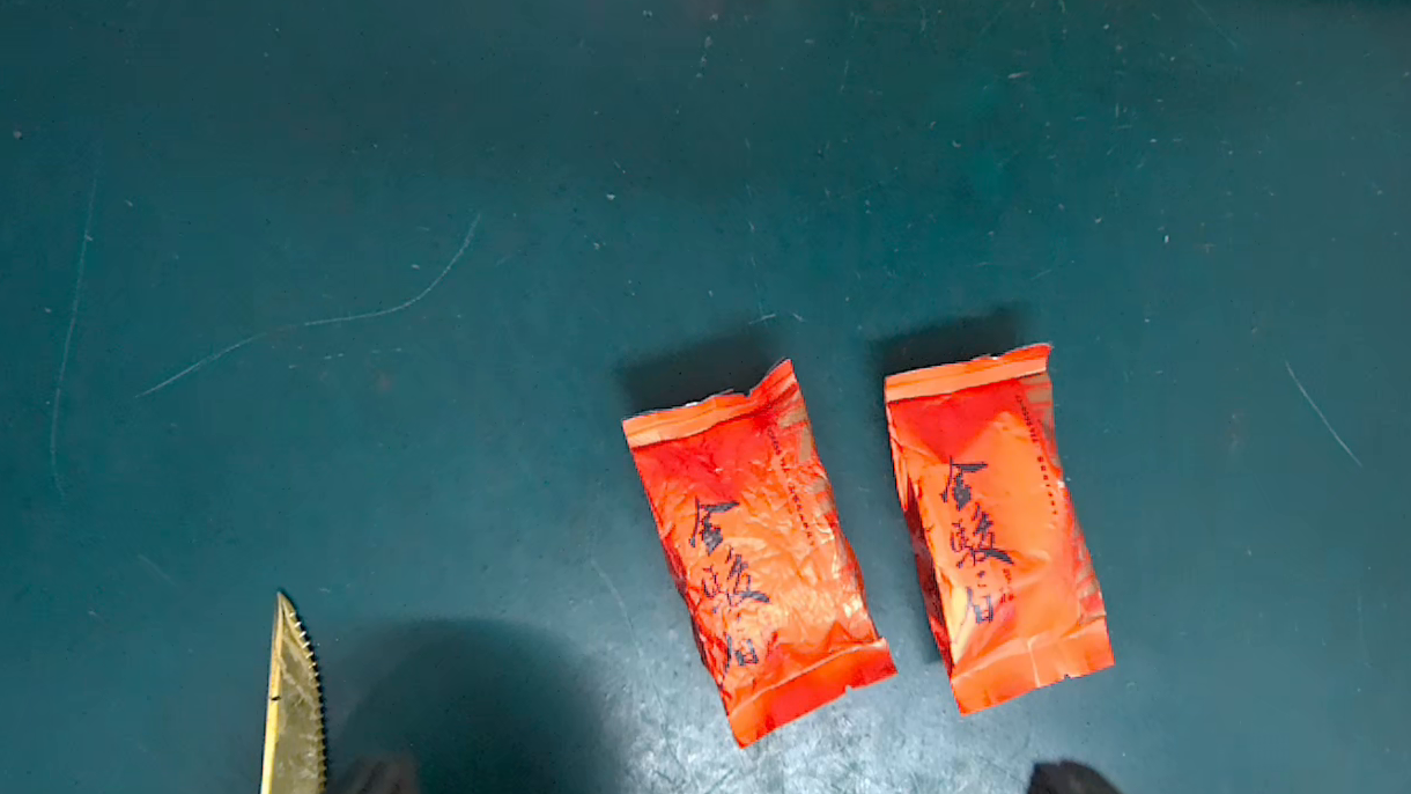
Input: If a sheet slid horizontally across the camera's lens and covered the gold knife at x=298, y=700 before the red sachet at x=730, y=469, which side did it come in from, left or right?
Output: Left
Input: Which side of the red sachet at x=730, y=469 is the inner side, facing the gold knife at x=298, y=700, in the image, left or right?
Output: Left
